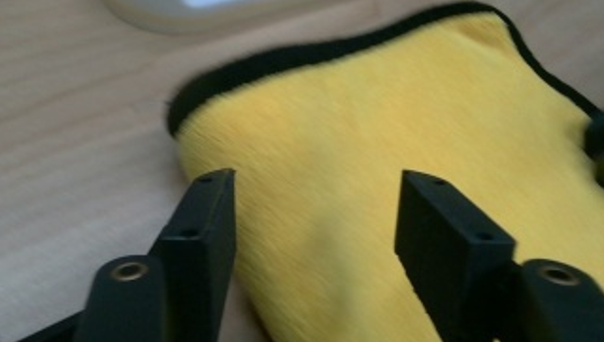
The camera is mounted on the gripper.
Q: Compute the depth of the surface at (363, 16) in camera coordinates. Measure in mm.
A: Roughly 222mm.
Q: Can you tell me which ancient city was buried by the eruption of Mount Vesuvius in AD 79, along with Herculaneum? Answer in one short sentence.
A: The city of Pompeii was buried by that eruption.
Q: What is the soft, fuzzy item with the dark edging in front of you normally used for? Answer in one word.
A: Cleaning
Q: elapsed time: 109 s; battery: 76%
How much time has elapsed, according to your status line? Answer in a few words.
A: 109 seconds
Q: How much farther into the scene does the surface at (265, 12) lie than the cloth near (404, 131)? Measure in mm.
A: Around 30mm, I think.
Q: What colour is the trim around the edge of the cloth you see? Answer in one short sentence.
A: The trim is black.
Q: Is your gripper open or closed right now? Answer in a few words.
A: It is open.
